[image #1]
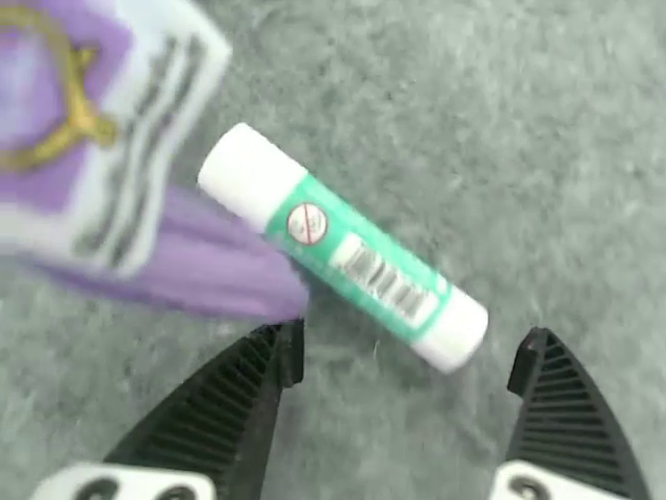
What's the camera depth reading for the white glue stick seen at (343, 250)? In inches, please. 4.5
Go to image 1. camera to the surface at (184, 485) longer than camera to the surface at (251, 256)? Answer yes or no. no
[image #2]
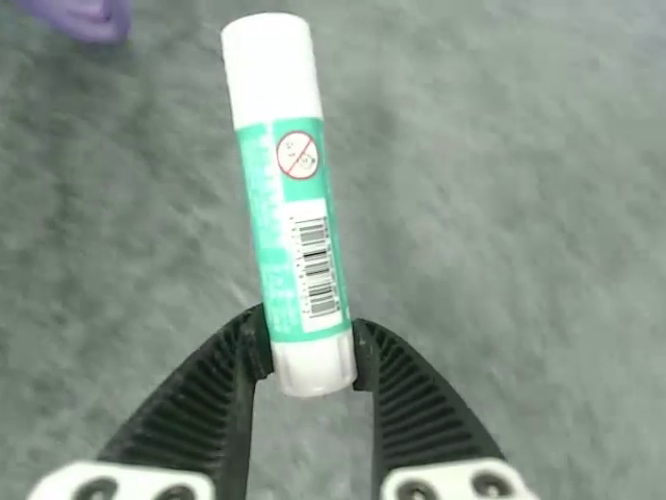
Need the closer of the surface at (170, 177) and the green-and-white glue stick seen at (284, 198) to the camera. green-and-white glue stick seen at (284, 198)
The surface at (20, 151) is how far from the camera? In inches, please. 6.3
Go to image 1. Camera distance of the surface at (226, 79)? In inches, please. 5.2
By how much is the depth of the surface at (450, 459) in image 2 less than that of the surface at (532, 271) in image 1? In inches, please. 2.3
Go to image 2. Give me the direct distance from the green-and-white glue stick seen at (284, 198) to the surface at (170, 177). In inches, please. 2.9
